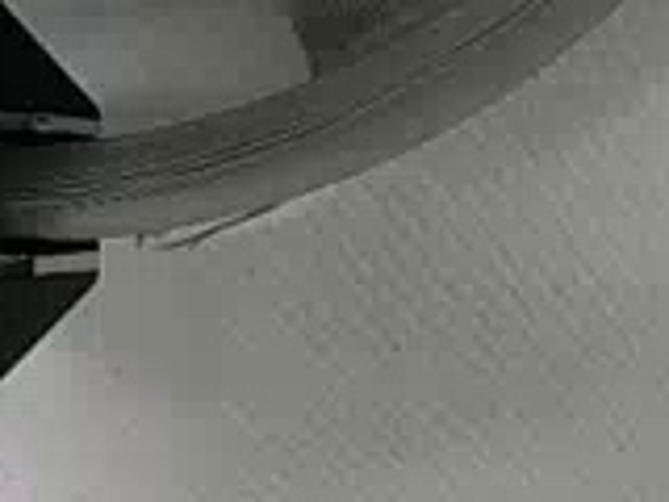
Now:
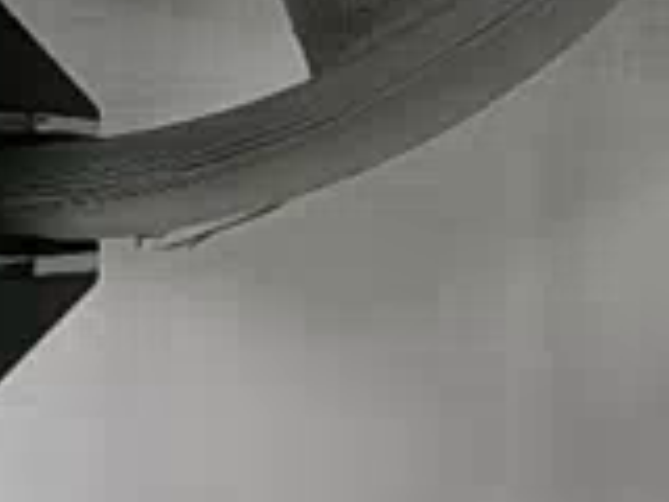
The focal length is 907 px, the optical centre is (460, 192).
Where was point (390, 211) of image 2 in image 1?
[576, 194]
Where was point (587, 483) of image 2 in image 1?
out of view
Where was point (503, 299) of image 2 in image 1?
out of view
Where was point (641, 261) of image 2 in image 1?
out of view
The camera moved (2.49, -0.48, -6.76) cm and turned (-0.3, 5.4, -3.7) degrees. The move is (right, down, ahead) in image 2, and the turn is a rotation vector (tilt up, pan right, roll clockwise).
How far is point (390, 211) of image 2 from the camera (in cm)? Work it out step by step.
In image 1: (576, 194)
Lens distortion: small
Without the rotation = (576, 194) rotated by (0.3, -5.4, 3.7) degrees = (490, 194)
Shift in x = 490 - 390 = 100 px
Pixels from centre = 490 - 460 = 30 px
Depth = (focal length * move right - pixels from centre * move ahead) / shift = (907 * 2.49 - 30 * (-6.76)) / 100 = (2258.43 - (-202.8)) / 100 = 2461.23 / 100 = 24.6 cm
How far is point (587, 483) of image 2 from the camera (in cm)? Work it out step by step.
In image 1: out of view, so can't triangulate
Estimated depth: about 24.6 cm
